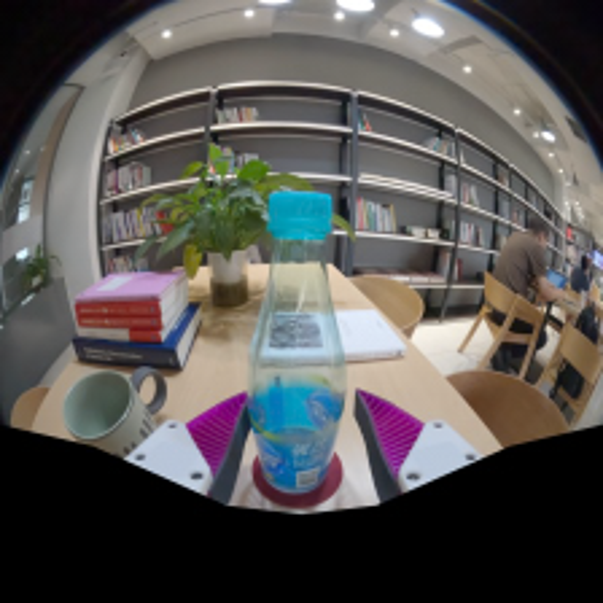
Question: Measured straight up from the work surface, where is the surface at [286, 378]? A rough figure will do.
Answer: ~146 millimetres.

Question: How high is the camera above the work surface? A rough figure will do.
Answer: ~223 millimetres.

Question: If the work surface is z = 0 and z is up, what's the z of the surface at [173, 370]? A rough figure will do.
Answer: ~0 millimetres.

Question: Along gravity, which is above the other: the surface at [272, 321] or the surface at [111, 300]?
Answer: The surface at [272, 321].

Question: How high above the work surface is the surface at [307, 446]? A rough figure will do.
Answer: ~95 millimetres.

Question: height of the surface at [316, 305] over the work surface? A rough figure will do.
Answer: ~181 millimetres.

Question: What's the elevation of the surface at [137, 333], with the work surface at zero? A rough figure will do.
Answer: ~62 millimetres.

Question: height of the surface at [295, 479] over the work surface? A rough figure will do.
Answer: ~44 millimetres.

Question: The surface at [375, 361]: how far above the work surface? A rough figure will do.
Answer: ~0 millimetres.

